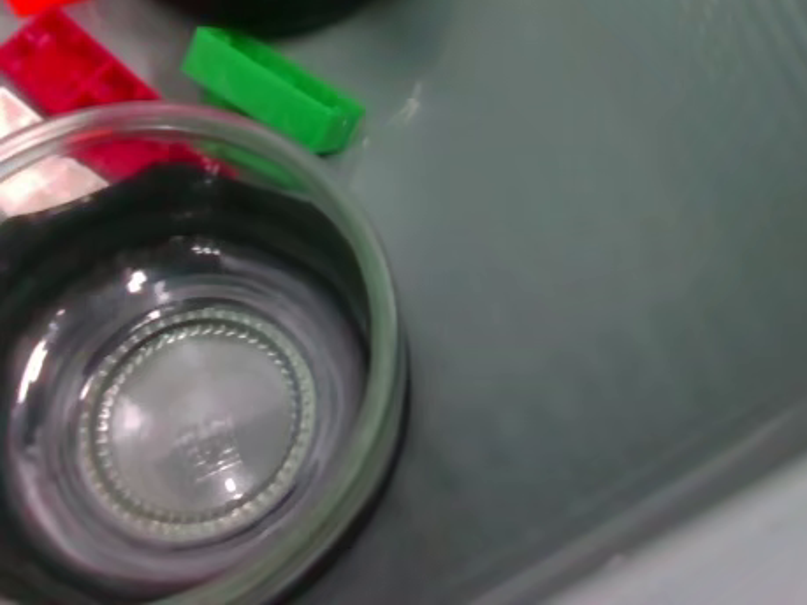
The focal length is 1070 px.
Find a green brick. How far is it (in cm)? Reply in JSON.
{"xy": [275, 90], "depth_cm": 20.0}
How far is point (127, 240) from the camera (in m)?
0.182
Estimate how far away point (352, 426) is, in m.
0.178
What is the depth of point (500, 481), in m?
0.191
